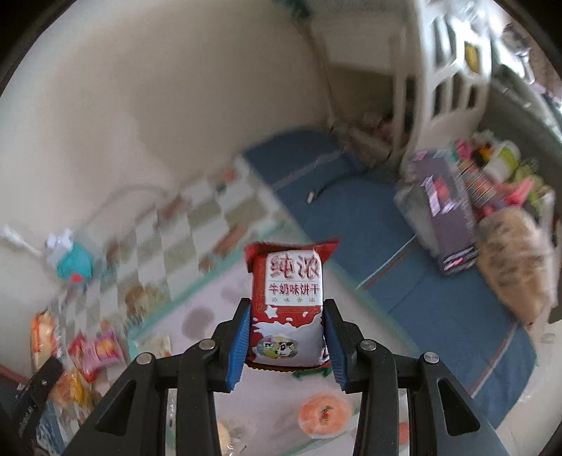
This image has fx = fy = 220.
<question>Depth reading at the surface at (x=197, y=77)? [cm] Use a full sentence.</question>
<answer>Looking through the camera, the surface at (x=197, y=77) is about 28.9 cm away.</answer>
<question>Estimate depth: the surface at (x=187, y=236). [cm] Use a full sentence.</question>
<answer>In this image, the depth of the surface at (x=187, y=236) is roughly 34.6 cm.</answer>
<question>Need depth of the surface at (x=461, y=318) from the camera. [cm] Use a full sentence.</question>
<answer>The estimated depth of the surface at (x=461, y=318) from the camera is 18.9 cm.</answer>
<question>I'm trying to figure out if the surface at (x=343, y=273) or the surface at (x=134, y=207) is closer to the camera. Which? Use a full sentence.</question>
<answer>In the depth comparison of the surface at (x=343, y=273) and the surface at (x=134, y=207), the closer one is the surface at (x=343, y=273).</answer>
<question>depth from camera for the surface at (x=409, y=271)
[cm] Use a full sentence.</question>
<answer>The z-distance from the camera to the surface at (x=409, y=271) is 23.9 cm.</answer>
